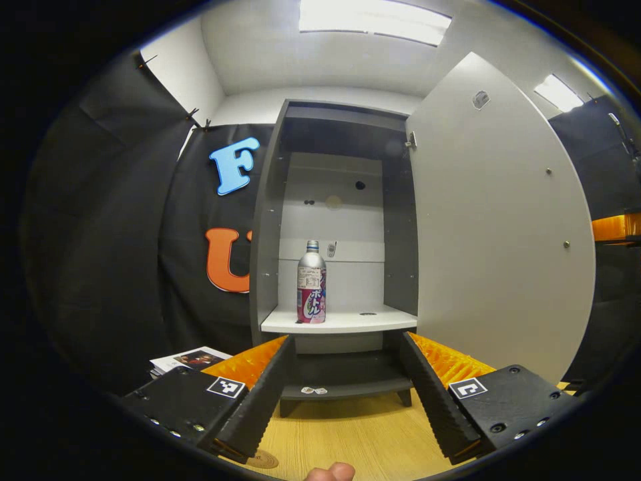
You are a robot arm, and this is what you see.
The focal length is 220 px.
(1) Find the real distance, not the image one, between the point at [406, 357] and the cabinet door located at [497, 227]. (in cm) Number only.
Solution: 24.1
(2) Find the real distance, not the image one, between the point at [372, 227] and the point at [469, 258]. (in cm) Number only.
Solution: 44.2
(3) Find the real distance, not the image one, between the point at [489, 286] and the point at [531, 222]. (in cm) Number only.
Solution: 12.4
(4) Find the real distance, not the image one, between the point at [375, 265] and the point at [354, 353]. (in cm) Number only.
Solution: 34.8
